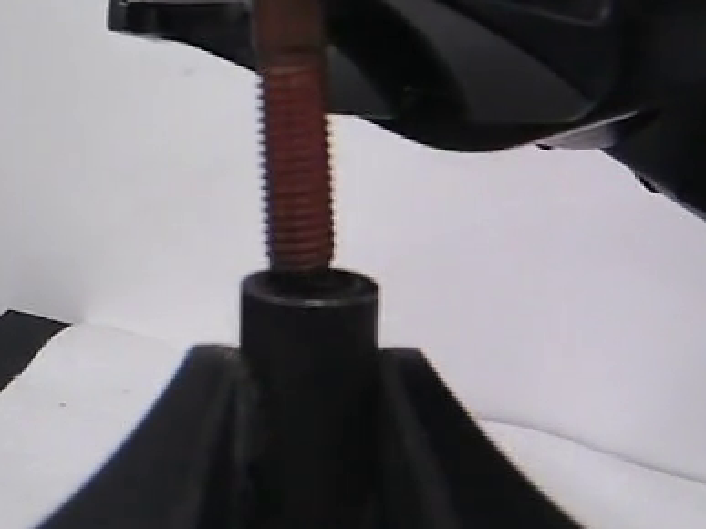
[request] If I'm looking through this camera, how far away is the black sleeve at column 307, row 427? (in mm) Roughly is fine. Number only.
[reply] 106
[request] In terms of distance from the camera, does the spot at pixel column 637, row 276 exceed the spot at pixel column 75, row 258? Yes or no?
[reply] No.
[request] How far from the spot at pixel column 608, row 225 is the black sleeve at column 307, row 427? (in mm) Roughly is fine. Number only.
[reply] 614
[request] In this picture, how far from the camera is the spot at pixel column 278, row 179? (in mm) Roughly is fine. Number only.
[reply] 106
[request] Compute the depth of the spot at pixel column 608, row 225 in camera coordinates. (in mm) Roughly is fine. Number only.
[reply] 687
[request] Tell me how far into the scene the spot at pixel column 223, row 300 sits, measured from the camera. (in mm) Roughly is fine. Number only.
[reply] 799
